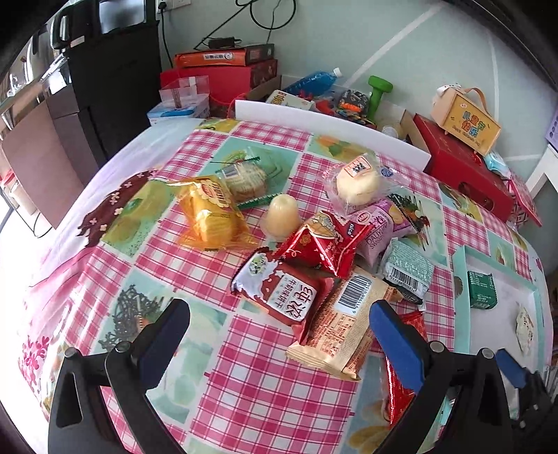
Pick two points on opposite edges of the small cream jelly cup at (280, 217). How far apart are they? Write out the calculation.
Real size ≈ 4.7 cm
Edge pixels: (265, 233), (296, 202)
Size in pixels = √((296 - 265)² + (233 - 202)²) = 44 px
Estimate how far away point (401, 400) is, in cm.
13.0
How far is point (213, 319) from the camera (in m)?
0.176
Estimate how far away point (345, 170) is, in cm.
24.0
